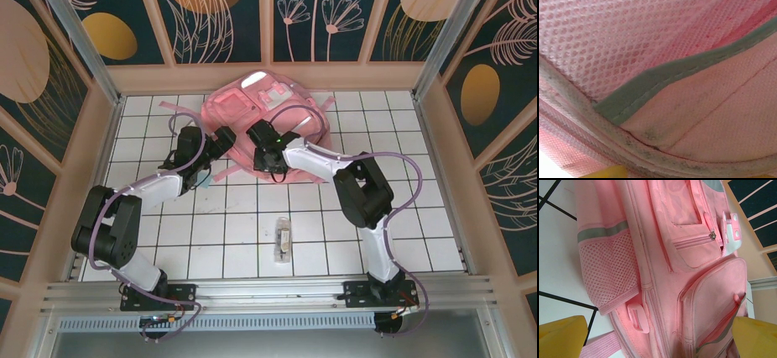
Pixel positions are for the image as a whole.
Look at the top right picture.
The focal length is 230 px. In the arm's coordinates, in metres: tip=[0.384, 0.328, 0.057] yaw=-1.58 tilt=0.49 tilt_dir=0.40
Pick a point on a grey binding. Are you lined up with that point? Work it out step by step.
Grey binding: at (701, 65)
Spot straight below the gripper: (671, 177)
Offset right in the picture ≈ 0.014 m
Offset up in the picture ≈ 0.043 m
Picture right, in the arm's axes = (cos(yaw), sin(yaw)) = (cos(-1.58), sin(-1.58)) = (-0.009, -1.000)
Picture up, in the arm's axes = (-sin(yaw), cos(yaw)) = (1.000, -0.009)
Move = offset right × picture right + offset up × picture up = 0.014 × (-0.009, -1.000) + 0.043 × (1.000, -0.009) = (0.043, -0.014) m
New position = tip + move = (0.384, 0.328) + (0.043, -0.014) = (0.427, 0.314) m
Distance to move = √(0.043² + (-0.014)²) = 0.045 m
Lined up (within 0.02 m)? 0.045 ≥ 0.02, so no
